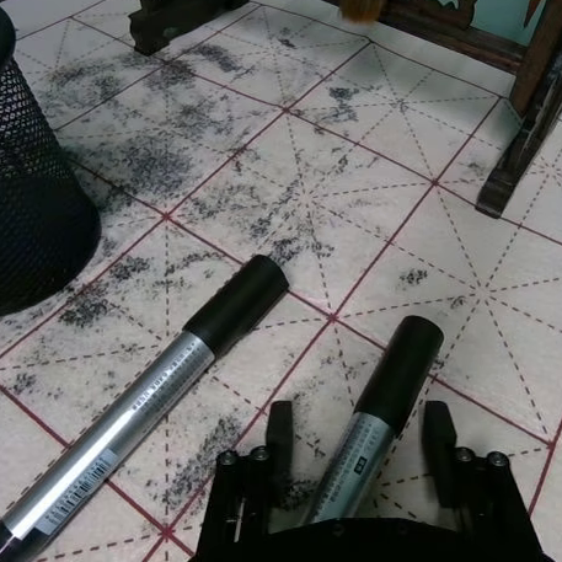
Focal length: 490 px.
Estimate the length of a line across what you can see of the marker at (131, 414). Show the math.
Actual size ≈ 1.7 cm
Opposite edges: (115, 399), (149, 431)
Apparent size = √((149 − 115)² + (431 − 399)²) = 47 px
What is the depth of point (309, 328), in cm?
20.6
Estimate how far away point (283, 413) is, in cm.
17.1
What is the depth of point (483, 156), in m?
0.27
